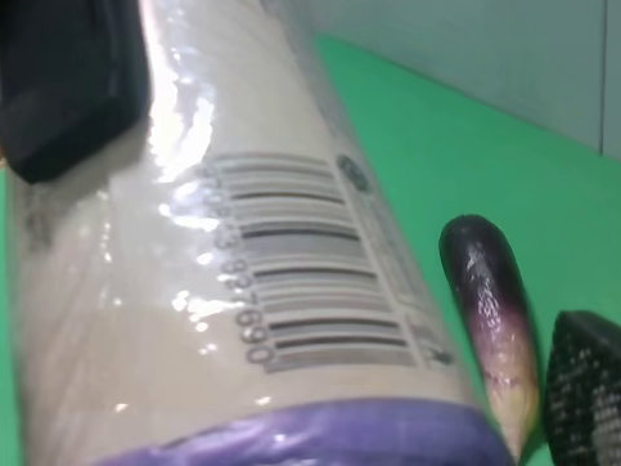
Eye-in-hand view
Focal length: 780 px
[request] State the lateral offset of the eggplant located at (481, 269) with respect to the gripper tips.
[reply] 16 cm to the right
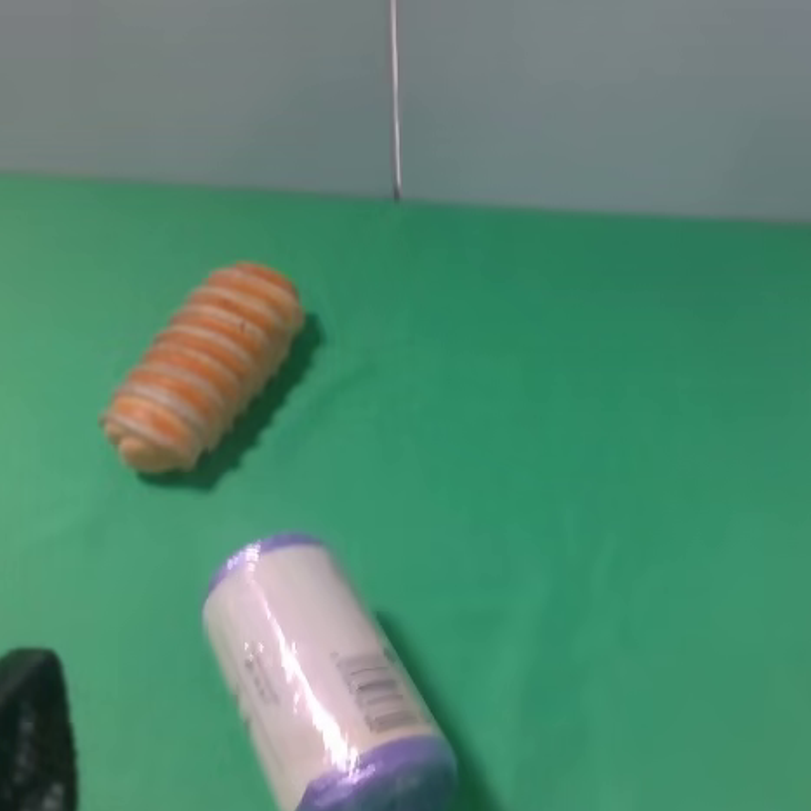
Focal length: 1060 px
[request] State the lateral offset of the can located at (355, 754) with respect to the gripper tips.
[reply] 2 cm to the left
